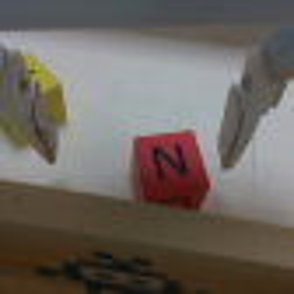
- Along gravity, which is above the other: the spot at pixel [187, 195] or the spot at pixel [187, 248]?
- It's the spot at pixel [187, 248].
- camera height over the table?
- It's 19.8 centimetres up.
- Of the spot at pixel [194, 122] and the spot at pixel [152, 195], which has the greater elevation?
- It's the spot at pixel [152, 195].
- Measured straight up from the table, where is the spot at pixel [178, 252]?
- Its height is 6.3 centimetres.
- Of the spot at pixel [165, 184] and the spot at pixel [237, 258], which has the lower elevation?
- The spot at pixel [165, 184] is lower.
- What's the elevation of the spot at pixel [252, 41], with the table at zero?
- It's 0.0 centimetres up.
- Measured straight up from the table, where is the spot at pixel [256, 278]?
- It's 4.8 centimetres up.
